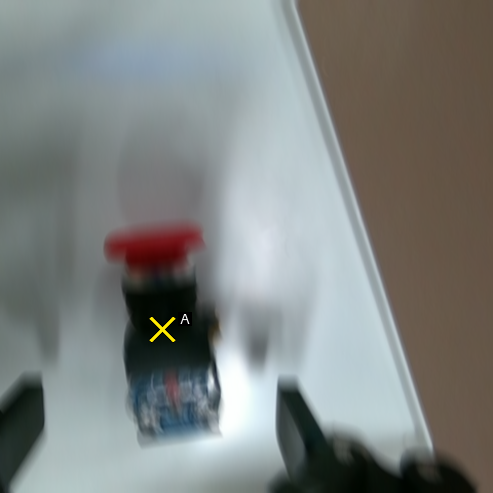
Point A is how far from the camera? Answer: Approximately 151 mm.
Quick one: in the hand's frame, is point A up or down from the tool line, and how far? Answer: 30 mm up relative to the gripper axis.
